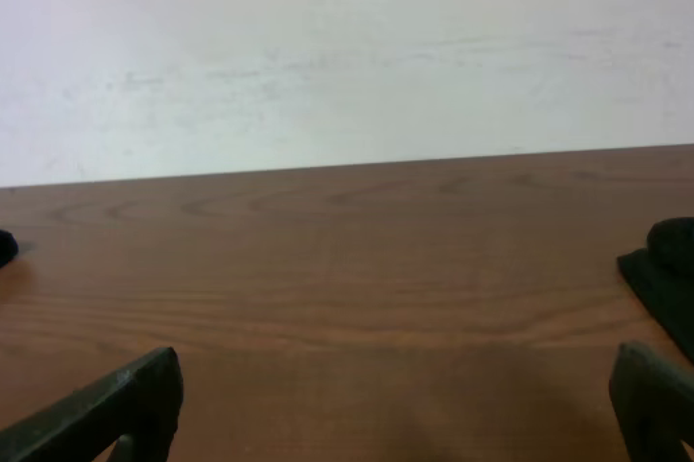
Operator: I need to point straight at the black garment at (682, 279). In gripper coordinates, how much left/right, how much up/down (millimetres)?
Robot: right by 223 millimetres; down by 109 millimetres
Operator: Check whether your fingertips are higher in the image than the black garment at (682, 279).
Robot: no
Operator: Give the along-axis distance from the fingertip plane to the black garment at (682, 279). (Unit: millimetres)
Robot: 217 millimetres
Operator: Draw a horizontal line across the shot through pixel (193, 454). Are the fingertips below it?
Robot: no
